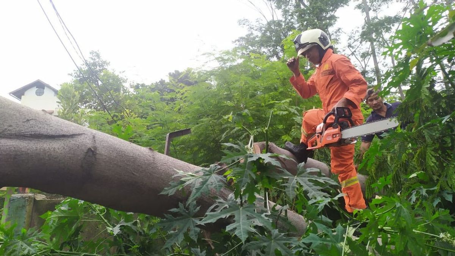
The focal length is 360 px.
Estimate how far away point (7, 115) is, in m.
1.722
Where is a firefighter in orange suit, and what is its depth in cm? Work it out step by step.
Location: (332, 96)
Endpoints: (314, 29), (350, 211)
Size in the image = sqrt((350 - 314)**2 + (211 - 29)**2) = 186 px
Actual size ~ 163.4 cm
Distance = focal length * actual size / size in the image = 360 * 163.4 / 186 = 316.3 cm
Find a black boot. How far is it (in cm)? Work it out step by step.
Location: (298, 151)
Endpoints: (284, 144), (310, 156)
Size in the image = sqrt((310 - 284)**2 + (156 - 144)**2) = 29 px
Actual size ~ 25.0 cm
Distance = focal length * actual size / size in the image = 360 * 25.0 / 29 = 310.3 cm
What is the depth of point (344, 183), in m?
2.963
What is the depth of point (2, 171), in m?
1.625
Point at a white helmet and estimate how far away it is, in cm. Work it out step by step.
Location: (311, 40)
Endpoints: (294, 43), (328, 36)
Size in the image = sqrt((328 - 294)**2 + (43 - 36)**2) = 35 px
Actual size ~ 32.0 cm
Distance = focal length * actual size / size in the image = 360 * 32.0 / 35 = 329.1 cm
